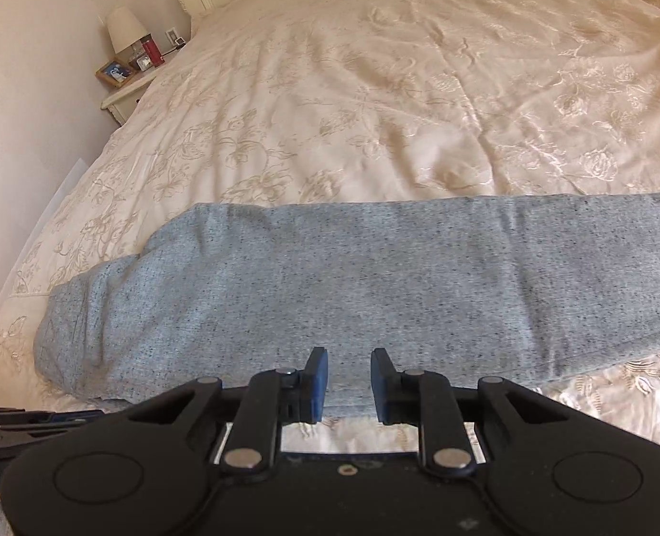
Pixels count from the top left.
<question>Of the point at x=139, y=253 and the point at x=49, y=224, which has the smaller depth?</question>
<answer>point at x=139, y=253</answer>
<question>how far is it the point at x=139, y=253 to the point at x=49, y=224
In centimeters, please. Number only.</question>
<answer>43</answer>
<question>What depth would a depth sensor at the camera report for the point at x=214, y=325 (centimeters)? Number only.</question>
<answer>33</answer>
